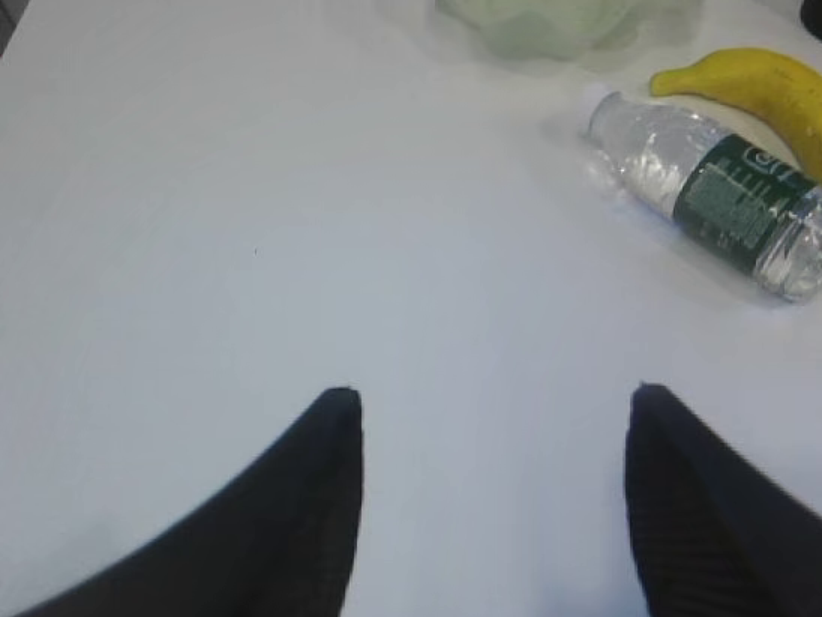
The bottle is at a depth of 39 cm.
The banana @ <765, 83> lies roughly 42 cm from the fingertips.
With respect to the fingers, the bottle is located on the right.
